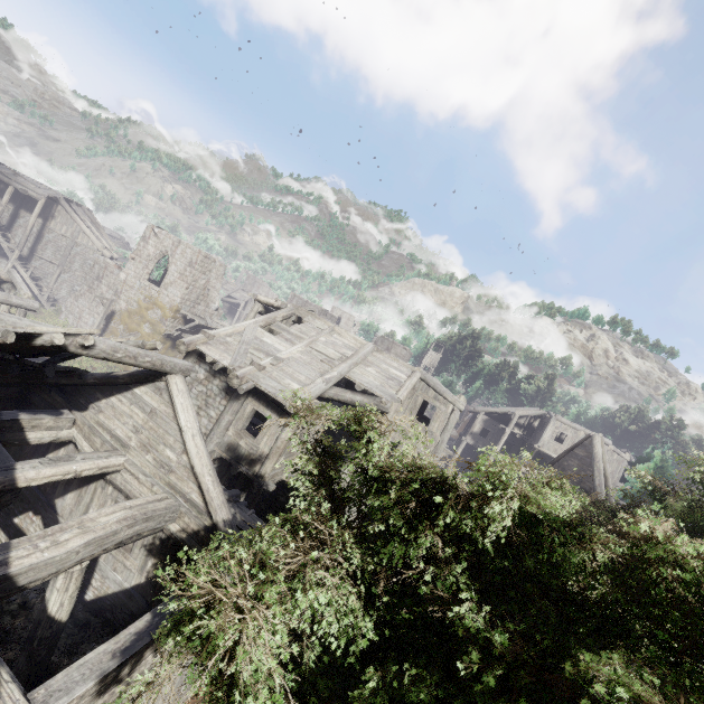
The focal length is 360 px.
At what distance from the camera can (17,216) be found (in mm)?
33837

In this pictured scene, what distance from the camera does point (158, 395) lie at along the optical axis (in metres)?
9.63

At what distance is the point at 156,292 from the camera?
2855 cm

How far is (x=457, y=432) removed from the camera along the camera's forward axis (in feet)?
176

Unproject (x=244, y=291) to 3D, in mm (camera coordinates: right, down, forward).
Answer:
(-17648, -9863, 58917)

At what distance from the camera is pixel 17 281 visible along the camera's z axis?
62.4ft

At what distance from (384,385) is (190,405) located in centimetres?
736

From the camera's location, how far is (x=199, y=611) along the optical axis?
3.29 metres

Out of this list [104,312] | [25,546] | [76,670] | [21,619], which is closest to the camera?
[76,670]

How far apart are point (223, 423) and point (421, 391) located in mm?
8295

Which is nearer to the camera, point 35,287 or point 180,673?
point 180,673

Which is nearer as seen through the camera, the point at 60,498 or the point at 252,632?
the point at 252,632

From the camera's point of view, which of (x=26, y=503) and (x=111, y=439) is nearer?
(x=111, y=439)

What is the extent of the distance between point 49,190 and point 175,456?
128 ft

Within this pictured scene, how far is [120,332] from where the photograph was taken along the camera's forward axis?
28.9 m

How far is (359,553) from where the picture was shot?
16.7 ft

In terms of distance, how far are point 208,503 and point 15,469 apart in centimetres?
386

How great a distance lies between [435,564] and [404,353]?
43.2 m

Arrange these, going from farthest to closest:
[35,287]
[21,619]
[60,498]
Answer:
1. [35,287]
2. [60,498]
3. [21,619]

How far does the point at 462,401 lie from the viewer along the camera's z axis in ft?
50.8

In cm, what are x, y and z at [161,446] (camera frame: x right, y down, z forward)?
(-494, 245, 930)

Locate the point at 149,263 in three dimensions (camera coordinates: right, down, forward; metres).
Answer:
(-16.27, -7.07, 28.86)

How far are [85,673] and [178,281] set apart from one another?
27.3 meters
